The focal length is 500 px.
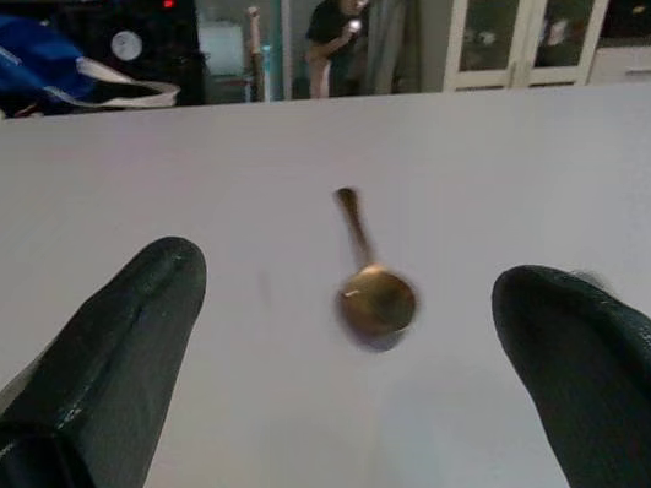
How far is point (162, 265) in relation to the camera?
8.7 centimetres

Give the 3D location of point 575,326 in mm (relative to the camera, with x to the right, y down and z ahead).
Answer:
(40, 13, 80)

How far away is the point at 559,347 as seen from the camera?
0.276ft

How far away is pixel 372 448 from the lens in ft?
0.634

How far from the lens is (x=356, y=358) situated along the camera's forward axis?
0.241 meters

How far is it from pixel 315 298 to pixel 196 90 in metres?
0.751

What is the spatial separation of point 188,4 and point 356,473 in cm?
111.4

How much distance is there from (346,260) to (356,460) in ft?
0.492

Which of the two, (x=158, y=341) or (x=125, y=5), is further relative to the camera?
(x=125, y=5)

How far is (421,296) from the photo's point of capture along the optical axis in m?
0.286

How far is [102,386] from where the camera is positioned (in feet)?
0.198

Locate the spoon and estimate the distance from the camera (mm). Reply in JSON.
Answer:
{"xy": [372, 291], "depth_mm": 281}

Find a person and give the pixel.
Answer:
[345,42]

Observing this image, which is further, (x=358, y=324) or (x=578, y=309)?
(x=358, y=324)

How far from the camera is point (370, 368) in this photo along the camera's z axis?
0.769 feet

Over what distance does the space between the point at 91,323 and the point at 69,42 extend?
87.9 cm

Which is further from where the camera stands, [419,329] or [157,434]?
[419,329]

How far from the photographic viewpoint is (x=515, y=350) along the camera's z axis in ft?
0.324

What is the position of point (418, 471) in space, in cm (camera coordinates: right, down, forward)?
(3.4, 8.4, 18.4)
